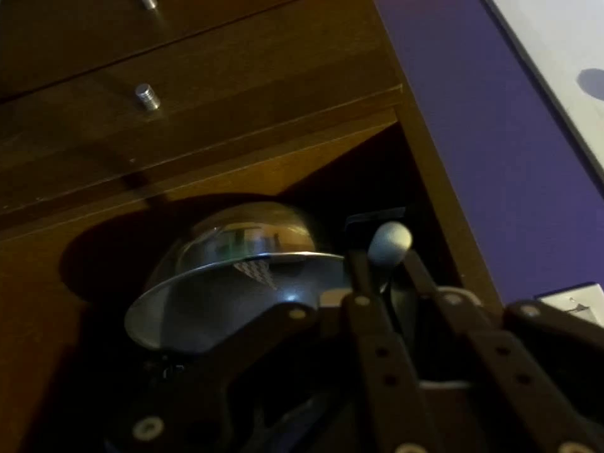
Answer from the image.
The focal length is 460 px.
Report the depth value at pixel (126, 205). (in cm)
Roughly 33.6 centimetres from the viewpoint.

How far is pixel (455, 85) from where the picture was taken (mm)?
I'd say 806 millimetres.

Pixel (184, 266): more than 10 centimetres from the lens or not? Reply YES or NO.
YES.

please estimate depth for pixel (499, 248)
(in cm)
The camera is 65.5 centimetres from pixel (499, 248).

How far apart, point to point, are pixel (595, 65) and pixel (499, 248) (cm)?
Straight line: 40.3 centimetres.

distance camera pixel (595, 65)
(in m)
0.794 metres.

